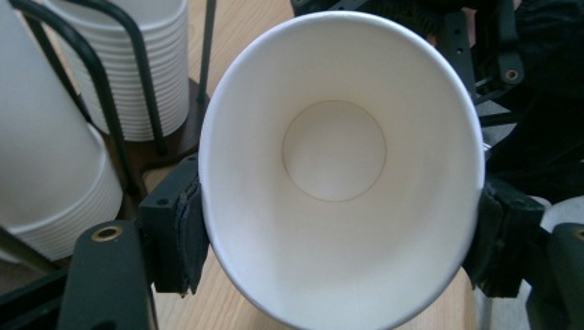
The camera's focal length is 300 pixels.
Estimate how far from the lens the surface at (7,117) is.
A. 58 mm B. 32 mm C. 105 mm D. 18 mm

C. 105 mm

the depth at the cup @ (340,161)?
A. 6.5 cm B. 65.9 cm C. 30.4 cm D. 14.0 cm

D. 14.0 cm

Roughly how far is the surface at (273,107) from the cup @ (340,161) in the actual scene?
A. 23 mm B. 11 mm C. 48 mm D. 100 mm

C. 48 mm

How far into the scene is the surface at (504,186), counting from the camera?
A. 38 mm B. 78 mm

B. 78 mm

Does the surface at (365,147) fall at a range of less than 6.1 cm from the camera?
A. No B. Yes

A. No

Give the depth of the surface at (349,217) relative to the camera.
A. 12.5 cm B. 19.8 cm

A. 12.5 cm

